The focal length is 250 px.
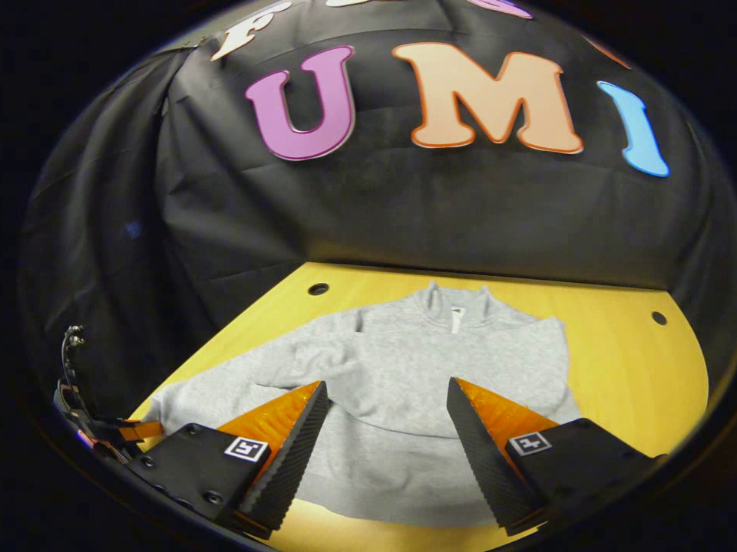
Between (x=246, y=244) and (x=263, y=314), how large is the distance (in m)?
0.248

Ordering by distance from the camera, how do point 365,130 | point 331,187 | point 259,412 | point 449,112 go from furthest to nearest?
point 331,187 > point 365,130 > point 449,112 > point 259,412

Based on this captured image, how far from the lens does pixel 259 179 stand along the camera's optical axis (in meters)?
0.526

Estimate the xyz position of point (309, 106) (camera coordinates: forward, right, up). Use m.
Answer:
(0.394, -0.135, 0.411)

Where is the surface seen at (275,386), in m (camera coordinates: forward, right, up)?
(0.303, -0.137, -0.177)

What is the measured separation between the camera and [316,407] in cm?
11.7

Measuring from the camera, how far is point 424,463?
0.196 meters

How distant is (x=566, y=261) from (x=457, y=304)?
0.969 feet

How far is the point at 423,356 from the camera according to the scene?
0.360 m

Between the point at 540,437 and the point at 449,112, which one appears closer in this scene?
the point at 540,437

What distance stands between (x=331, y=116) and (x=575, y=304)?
2.222 feet

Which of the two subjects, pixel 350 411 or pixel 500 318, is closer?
pixel 350 411

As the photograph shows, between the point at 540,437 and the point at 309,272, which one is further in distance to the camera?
the point at 309,272

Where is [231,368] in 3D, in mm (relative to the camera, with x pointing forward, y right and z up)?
(345, -236, -175)

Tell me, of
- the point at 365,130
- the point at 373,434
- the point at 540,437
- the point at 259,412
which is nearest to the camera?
the point at 540,437

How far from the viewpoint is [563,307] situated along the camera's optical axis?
0.386 meters

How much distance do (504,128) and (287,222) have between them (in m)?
0.565

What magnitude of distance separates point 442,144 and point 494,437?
50.5 cm

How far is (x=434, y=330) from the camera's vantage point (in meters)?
0.412

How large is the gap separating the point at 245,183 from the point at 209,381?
1.677 feet

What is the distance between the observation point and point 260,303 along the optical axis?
1.912 feet

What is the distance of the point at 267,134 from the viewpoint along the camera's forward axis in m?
0.451

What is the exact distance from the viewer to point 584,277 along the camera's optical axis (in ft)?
1.381
